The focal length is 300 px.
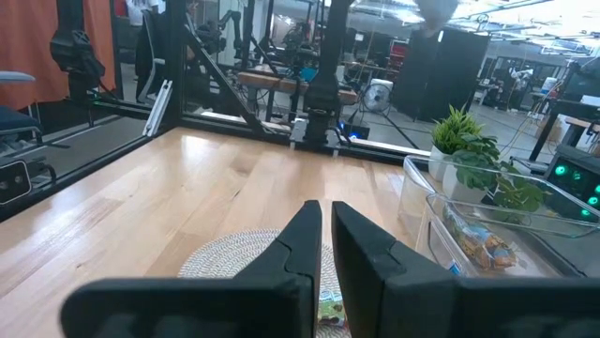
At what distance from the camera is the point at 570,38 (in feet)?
12.16

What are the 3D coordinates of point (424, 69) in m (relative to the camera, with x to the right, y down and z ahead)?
(1.641, -1.296, 3.933)

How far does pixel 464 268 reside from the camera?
0.26m

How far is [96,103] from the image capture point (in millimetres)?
785

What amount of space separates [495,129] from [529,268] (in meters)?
3.83

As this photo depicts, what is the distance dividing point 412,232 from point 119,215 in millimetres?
414

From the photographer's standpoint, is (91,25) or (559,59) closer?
(91,25)

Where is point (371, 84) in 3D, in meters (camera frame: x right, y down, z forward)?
(0.981, -1.139, 4.042)

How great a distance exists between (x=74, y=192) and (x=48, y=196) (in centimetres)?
2.9

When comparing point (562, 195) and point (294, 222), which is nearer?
point (294, 222)

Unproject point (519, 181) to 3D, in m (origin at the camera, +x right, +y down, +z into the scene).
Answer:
(0.380, 0.020, 0.516)

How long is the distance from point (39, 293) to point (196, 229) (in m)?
0.16

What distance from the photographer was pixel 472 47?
3.79m

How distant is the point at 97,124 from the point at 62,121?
64.72 inches

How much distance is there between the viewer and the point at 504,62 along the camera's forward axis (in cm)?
395.8

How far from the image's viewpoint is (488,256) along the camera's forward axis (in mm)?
401

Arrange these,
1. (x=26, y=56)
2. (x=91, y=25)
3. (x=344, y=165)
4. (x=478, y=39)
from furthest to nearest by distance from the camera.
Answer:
(x=478, y=39)
(x=91, y=25)
(x=26, y=56)
(x=344, y=165)

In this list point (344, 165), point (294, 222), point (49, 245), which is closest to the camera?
point (294, 222)

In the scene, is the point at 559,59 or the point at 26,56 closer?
the point at 26,56

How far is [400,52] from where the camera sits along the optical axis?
3.94 meters

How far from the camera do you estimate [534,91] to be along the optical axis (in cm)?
392.0

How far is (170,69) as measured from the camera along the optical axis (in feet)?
2.36

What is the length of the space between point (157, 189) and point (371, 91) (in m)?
3.92
